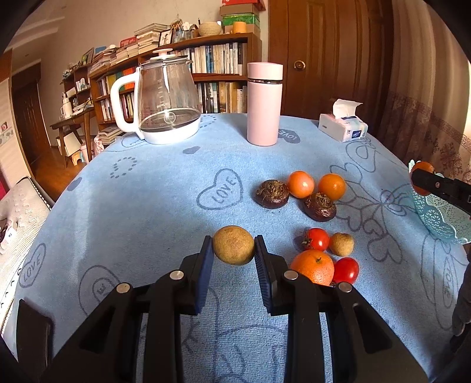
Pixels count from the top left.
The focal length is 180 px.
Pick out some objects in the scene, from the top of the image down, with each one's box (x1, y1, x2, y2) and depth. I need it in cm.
wooden bookshelf: [90, 33, 261, 130], 71.0 cm
glass electric kettle: [110, 49, 201, 144], 31.0 cm
pink thermos bottle: [247, 62, 283, 146], 26.4 cm
tissue pack: [318, 99, 368, 142], 35.2 cm
red cherry tomato: [302, 228, 329, 251], 15.8 cm
red cherry tomato: [332, 257, 359, 284], 12.6 cm

